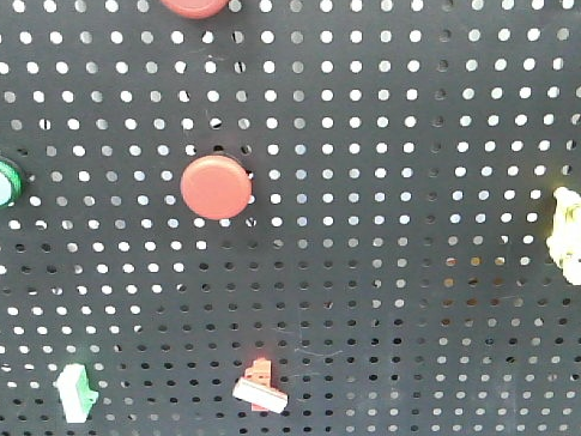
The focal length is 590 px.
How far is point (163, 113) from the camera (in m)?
0.33
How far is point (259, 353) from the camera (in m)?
0.41
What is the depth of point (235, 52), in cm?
31.7
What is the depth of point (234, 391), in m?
0.42
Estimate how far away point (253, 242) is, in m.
0.37
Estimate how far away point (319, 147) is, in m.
0.34
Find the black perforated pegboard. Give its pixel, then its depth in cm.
(388, 224), 36.7 cm
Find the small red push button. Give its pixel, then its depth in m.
(215, 187), 0.326 m
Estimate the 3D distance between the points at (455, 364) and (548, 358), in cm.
6.5
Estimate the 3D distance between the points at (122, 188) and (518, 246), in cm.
24.7
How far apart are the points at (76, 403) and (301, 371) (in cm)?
15.5
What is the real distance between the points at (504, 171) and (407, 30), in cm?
10.2
